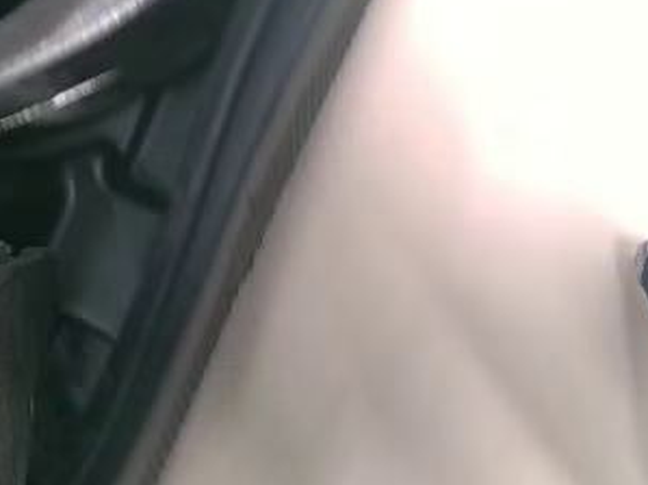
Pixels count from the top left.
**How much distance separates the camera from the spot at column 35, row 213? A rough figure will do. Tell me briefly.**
The spot at column 35, row 213 sits about 107 mm away.

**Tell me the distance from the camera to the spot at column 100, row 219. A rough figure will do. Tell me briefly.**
Somewhere near 107 mm.

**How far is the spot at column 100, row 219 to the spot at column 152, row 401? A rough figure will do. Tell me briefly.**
It comes to 25 mm.

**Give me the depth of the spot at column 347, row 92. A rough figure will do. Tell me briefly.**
That's 115 mm.

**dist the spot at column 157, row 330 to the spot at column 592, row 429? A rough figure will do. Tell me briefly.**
Somewhere around 55 mm.

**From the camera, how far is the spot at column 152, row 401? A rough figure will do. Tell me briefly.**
It's 98 mm away.

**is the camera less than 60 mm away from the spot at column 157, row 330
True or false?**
false

